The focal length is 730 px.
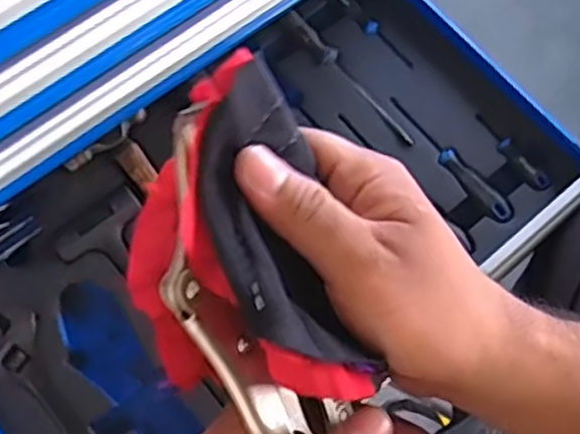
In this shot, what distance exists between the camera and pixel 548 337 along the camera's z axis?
0.28 meters

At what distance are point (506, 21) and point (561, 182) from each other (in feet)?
3.35

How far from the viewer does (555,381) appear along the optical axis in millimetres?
271

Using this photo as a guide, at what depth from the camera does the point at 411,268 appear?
262mm

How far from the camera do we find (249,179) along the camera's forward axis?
26.2 cm

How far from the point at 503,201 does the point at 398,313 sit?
490mm

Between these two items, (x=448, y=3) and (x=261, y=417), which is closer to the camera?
(x=261, y=417)

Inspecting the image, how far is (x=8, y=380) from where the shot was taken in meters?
0.67

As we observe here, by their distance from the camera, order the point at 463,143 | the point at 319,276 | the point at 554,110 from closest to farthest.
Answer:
the point at 319,276 → the point at 463,143 → the point at 554,110

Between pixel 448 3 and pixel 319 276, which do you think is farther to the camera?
pixel 448 3

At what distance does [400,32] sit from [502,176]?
0.20 m

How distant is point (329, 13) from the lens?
0.80 metres

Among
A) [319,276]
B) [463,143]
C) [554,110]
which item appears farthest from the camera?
[554,110]

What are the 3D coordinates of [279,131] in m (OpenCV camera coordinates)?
(-0.004, -0.032, 0.277)

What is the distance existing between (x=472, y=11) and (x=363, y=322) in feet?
5.02

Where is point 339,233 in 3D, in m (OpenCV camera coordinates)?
(0.018, 0.006, 0.259)

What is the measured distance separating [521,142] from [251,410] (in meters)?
0.54

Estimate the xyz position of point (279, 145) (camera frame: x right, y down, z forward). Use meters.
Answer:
(-0.004, -0.027, 0.278)

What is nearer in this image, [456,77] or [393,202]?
[393,202]

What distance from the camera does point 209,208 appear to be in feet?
0.84

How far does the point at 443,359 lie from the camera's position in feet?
0.88

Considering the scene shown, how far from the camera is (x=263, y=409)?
27.9cm

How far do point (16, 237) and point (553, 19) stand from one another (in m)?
1.29
